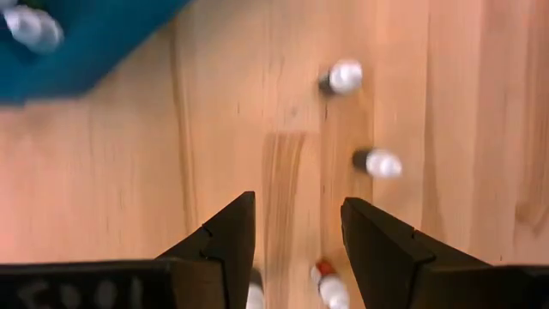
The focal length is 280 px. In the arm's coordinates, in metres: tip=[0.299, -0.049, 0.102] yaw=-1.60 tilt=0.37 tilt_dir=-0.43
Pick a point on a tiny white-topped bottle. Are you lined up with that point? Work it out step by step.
Tiny white-topped bottle: at (376, 161)
Going straight down, the gripper lands at: (271, 181)
Error right in the image: about 0.064 m
Error up in the image: about 0.015 m
Image right, in the arm's axes = (cos(yaw), sin(yaw)) = (cos(-1.60), sin(-1.60)) = (-0.029, -1.000)
Image up, in the arm's axes = (-sin(yaw), cos(yaw)) = (1.000, -0.029)
Move = error right * image right + error up * image up = 0.064 * (-0.029, -1.000) + 0.015 * (1.000, -0.029) = (0.013, -0.064) m
Goal = tip + move = (0.299, -0.049) + (0.013, -0.064) = (0.312, -0.113) m
Length of the move = sqrt(0.013^2 + (-0.064)^2) = 0.065 m
Lined up (within 0.02 m)? 0.065 >= 0.02, so no
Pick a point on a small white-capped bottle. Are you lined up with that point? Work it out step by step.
Small white-capped bottle: at (332, 288)
Going straight down, the gripper lands at: (271, 181)
Error right in the image: about 0.036 m
Error up in the image: about -0.069 m
Image right, in the arm's axes = (cos(yaw), sin(yaw)) = (cos(-1.60), sin(-1.60)) = (-0.029, -1.000)
Image up, in the arm's axes = (-sin(yaw), cos(yaw)) = (1.000, -0.029)
Move = error right * image right + error up * image up = 0.036 * (-0.029, -1.000) + (-0.069) * (1.000, -0.029) = (-0.070, -0.034) m
Goal = tip + move = (0.299, -0.049) + (-0.070, -0.034) = (0.229, -0.083) m
Length of the move = sqrt((-0.070)^2 + (-0.034)^2) = 0.078 m
Lined up (within 0.02 m)? 0.078 >= 0.02, so no
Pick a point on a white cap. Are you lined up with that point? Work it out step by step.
White cap: at (346, 72)
Going straight down, the gripper lands at: (271, 181)
Error right in the image: about 0.038 m
Error up in the image: about 0.068 m
Image right, in the arm's axes = (cos(yaw), sin(yaw)) = (cos(-1.60), sin(-1.60)) = (-0.029, -1.000)
Image up, in the arm's axes = (-sin(yaw), cos(yaw)) = (1.000, -0.029)
Move = error right * image right + error up * image up = 0.038 * (-0.029, -1.000) + 0.068 * (1.000, -0.029) = (0.067, -0.040) m
Goal = tip + move = (0.299, -0.049) + (0.067, -0.040) = (0.366, -0.089) m
Length of the move = sqrt(0.067^2 + (-0.040)^2) = 0.078 m
Lined up (within 0.02 m)? 0.078 >= 0.02, so no
